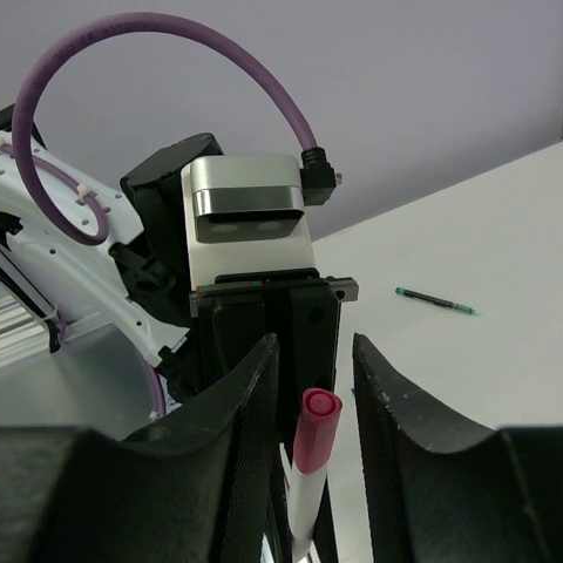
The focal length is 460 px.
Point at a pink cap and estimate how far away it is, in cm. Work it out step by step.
Location: (314, 433)
Endpoints: (297, 428), (334, 435)
Size in pixels = √((334 − 297)² + (435 − 428)²) = 38 px
Actual size ≈ 1.1 cm
Distance from the camera = focal length × actual size / size in pixels = 460 × 1.1 / 38 = 13.3 cm
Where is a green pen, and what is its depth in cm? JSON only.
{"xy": [404, 292], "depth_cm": 65.6}
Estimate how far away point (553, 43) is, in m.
0.778
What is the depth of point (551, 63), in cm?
80.3
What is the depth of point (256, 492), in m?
0.096
